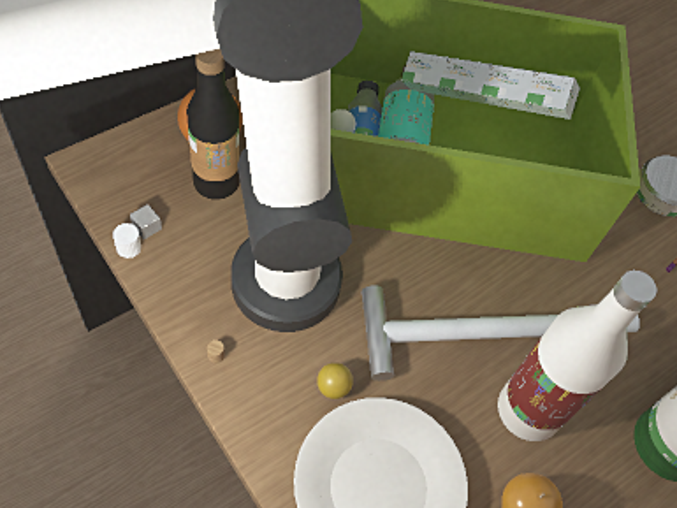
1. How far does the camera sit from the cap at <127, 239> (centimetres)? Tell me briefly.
The cap at <127, 239> lies at roughly 94.5 centimeters from the camera.
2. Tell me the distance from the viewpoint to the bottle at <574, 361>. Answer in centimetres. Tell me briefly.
The distance between the lens and the bottle at <574, 361> is 73.8 centimeters.
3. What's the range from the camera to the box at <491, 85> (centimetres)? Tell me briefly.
The range from the camera to the box at <491, 85> is 95.2 centimeters.
